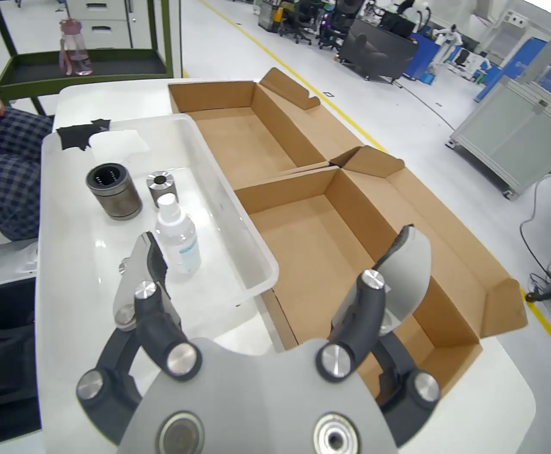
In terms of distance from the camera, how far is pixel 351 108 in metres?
2.283

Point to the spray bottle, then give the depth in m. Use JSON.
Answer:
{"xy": [177, 237], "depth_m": 0.209}

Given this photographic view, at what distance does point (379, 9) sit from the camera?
9.475 feet

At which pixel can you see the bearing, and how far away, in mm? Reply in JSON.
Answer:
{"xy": [112, 192], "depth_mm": 264}

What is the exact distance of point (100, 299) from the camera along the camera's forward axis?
0.249 meters

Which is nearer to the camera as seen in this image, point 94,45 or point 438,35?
point 94,45

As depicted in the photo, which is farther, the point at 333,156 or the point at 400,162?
the point at 400,162

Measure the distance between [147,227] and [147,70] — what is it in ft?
3.329

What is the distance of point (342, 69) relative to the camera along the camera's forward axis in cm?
322.4

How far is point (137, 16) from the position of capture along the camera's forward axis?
4.406 feet

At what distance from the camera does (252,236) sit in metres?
0.227

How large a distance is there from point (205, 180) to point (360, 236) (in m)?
0.288

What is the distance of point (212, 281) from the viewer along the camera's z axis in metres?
0.290

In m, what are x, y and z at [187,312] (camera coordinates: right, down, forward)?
(-0.102, 0.119, 0.262)

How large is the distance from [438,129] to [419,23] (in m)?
1.783

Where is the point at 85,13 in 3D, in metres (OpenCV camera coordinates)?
(-1.223, -1.410, 1.218)

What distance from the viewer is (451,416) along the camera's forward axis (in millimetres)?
236

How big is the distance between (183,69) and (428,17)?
11.671ft

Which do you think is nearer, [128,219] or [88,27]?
[128,219]
